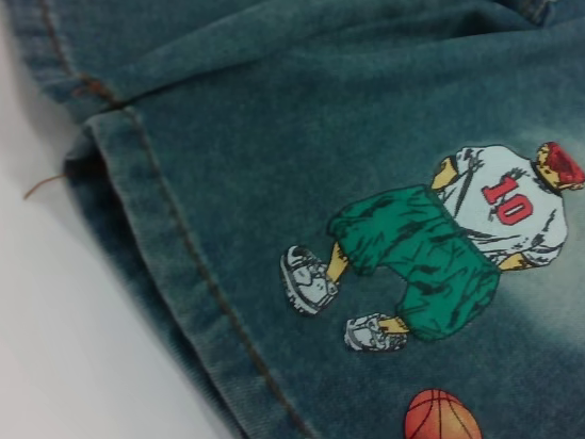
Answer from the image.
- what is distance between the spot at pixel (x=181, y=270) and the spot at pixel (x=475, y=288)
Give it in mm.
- About 115 millimetres
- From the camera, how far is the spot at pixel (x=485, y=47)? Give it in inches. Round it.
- About 12 inches
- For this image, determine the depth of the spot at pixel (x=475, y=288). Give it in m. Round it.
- About 0.25 metres
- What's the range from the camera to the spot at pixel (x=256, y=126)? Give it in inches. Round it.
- About 10 inches
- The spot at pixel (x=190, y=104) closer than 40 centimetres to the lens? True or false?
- True
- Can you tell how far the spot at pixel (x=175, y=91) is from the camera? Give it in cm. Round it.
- About 23 centimetres
